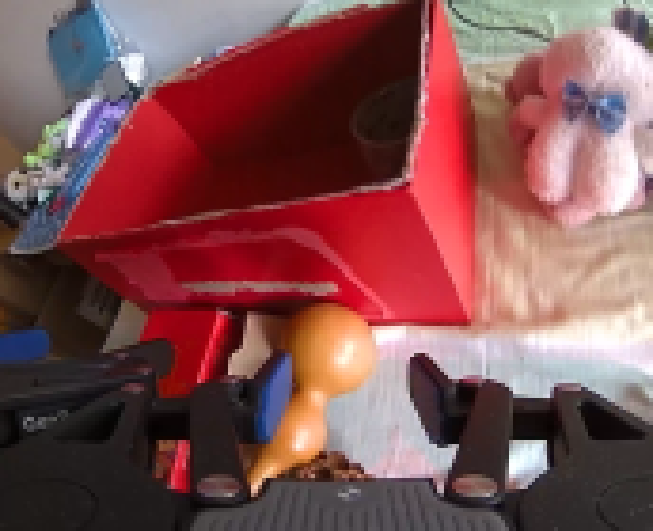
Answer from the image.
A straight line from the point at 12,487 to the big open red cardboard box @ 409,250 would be 179 mm long.
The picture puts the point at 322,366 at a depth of 233 mm.
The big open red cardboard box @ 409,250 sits 198 mm from the camera.
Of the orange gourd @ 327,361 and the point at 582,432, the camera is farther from the orange gourd @ 327,361.
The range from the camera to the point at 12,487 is 48 mm.
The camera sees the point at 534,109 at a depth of 244 mm.
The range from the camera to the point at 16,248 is 804 mm.
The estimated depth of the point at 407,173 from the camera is 165 mm.
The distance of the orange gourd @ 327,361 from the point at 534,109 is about 201 mm.
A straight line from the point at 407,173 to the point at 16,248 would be 974 mm long.
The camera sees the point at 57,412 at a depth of 106 mm.
